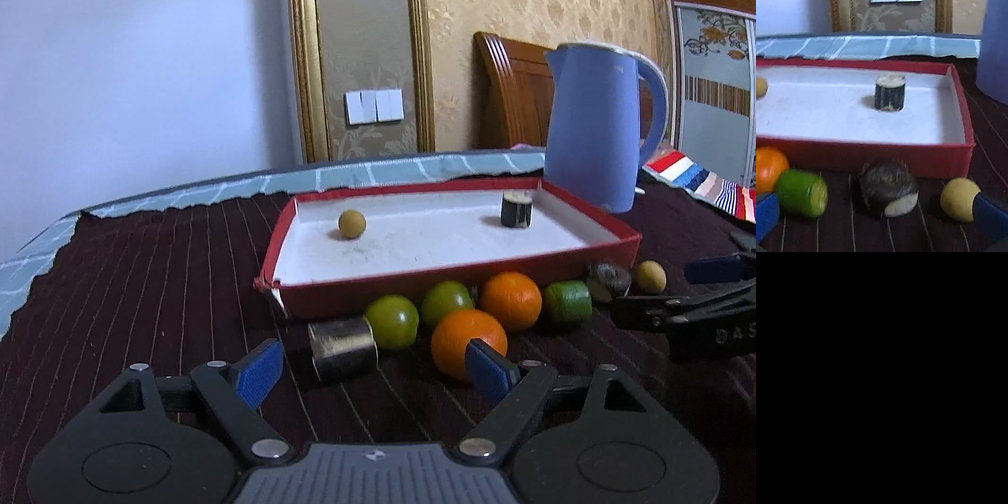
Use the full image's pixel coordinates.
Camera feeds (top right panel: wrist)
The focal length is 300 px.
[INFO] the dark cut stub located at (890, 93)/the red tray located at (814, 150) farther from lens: the dark cut stub
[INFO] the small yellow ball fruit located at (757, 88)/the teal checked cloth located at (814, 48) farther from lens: the teal checked cloth
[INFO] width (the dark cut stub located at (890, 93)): 3.3 cm
